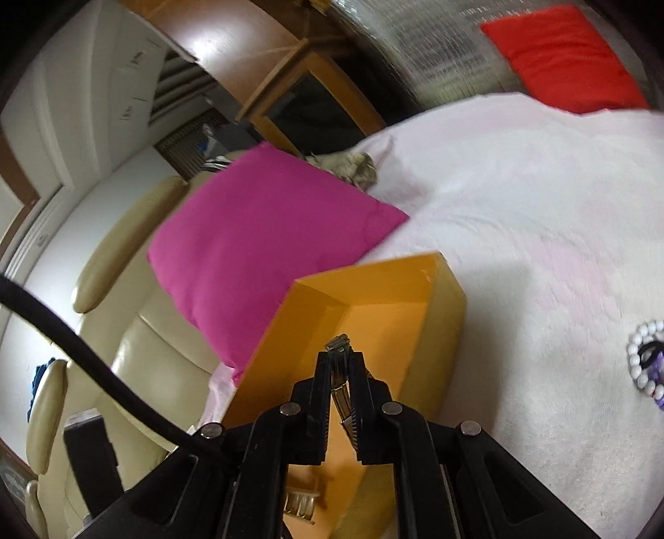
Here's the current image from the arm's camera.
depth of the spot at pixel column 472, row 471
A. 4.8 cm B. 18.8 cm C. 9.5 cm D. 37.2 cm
A
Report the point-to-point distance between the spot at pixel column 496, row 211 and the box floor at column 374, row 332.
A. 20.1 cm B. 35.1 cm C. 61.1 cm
A
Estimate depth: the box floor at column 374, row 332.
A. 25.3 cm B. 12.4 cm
A
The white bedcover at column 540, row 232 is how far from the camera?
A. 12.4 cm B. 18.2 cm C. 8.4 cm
B
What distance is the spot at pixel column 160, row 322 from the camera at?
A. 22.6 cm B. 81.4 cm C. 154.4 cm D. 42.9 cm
D
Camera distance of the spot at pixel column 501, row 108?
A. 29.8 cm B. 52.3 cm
A
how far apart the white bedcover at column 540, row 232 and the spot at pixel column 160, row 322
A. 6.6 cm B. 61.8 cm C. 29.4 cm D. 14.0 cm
B
